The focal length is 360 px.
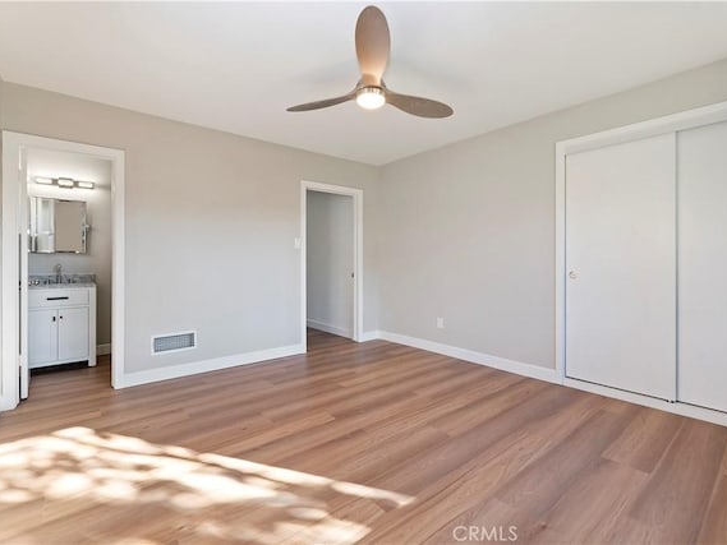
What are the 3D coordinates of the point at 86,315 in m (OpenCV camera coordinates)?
(-2.82, 0.44, 3.67)

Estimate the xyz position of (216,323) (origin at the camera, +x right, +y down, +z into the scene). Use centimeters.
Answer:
(-146, 51, 359)

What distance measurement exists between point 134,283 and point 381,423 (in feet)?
7.88

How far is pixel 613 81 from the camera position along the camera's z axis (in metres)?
2.59

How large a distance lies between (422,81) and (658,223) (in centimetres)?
202

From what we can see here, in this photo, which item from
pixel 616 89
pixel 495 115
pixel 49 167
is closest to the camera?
pixel 616 89

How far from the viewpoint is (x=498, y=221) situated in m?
3.59

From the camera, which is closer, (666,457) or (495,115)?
(666,457)

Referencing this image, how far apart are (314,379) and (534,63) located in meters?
2.98

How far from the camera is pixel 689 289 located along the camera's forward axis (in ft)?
8.24

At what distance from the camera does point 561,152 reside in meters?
3.10

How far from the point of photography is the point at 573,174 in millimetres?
3058

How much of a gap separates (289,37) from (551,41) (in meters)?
1.54

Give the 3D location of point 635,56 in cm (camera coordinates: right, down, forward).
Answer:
(174, -138, 228)

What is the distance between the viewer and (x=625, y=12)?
1875 mm

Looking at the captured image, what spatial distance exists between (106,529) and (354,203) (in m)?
3.94

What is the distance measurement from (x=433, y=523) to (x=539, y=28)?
2.57 m

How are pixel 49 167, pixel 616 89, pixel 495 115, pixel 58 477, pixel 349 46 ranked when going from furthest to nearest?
pixel 49 167 → pixel 495 115 → pixel 616 89 → pixel 349 46 → pixel 58 477

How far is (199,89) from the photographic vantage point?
2.72 metres

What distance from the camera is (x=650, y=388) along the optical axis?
2.68 meters

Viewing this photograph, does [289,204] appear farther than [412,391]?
Yes

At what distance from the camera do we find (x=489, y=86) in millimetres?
2670

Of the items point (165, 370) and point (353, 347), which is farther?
point (353, 347)
